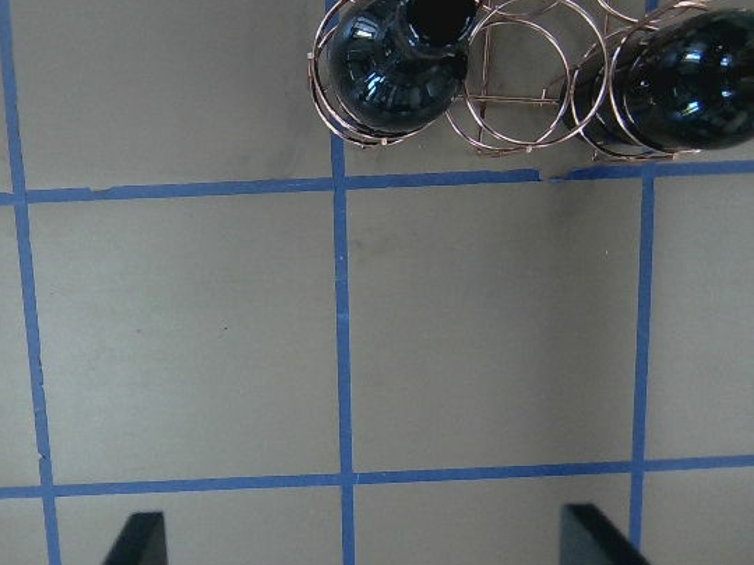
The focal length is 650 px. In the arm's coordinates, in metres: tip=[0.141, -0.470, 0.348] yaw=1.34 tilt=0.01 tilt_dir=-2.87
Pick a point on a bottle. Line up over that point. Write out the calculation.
Bottle: at (401, 85)
Spot straight below the gripper: (329, 320)
Offset right in the picture ≈ 0.033 m
Offset up in the picture ≈ 0.140 m
Picture right, in the arm's axes = (cos(yaw), sin(yaw)) = (cos(1.34), sin(1.34)) = (0.229, 0.973)
Picture up, in the arm's axes = (-sin(yaw), cos(yaw)) = (-0.973, 0.229)
Move = offset right × picture right + offset up × picture up = 0.033 × (0.229, 0.973) + 0.140 × (-0.973, 0.229) = (-0.129, 0.064) m
Target = tip + move = (0.141, -0.470) + (-0.129, 0.064) = (0.012, -0.406) m
Length of the move = √((-0.129)² + 0.064²) = 0.144 m
Already lined up (within 0.02 m)? 0.144 ≥ 0.02, so no
